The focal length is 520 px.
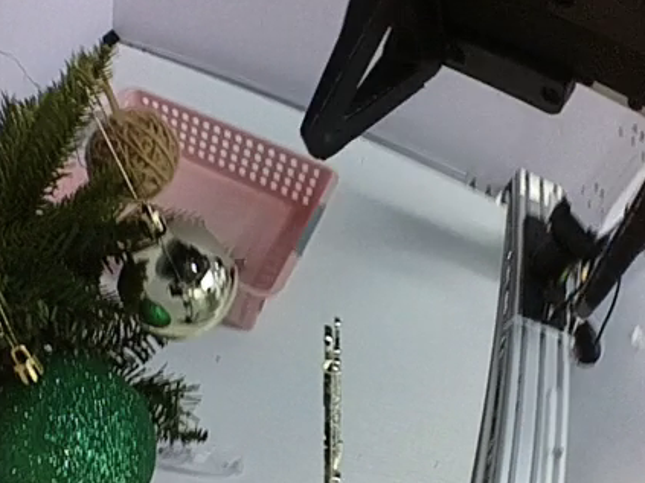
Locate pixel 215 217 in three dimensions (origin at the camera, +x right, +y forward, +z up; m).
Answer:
(-0.130, 0.627, 0.030)

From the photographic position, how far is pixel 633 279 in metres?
0.77

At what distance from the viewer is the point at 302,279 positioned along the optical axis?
1.983 ft

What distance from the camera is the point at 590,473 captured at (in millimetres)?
529

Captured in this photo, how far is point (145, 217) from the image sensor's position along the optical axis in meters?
0.22

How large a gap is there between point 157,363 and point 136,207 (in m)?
0.30

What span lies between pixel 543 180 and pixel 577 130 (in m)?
0.12

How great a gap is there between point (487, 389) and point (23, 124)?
0.55 metres

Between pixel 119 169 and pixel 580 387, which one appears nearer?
pixel 119 169

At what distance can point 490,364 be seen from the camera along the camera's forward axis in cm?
60.1

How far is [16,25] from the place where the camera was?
1.873 feet

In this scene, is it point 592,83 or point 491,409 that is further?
point 491,409

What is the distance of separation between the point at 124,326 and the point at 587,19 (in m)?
0.22

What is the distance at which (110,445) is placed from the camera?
17.4cm

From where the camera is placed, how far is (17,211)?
0.730 ft

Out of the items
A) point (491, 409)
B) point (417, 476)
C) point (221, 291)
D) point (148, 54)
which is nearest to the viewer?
point (221, 291)

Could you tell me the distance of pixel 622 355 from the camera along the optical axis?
2.160 ft

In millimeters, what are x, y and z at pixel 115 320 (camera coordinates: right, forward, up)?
(-93, 219, -35)

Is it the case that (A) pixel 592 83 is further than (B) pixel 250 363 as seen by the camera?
No

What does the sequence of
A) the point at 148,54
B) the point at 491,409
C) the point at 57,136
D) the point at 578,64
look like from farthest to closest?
the point at 148,54, the point at 491,409, the point at 57,136, the point at 578,64

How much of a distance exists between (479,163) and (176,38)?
55.1cm

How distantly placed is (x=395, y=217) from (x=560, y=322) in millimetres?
271

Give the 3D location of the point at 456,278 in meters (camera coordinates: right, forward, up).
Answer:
(0.178, 0.673, -0.048)
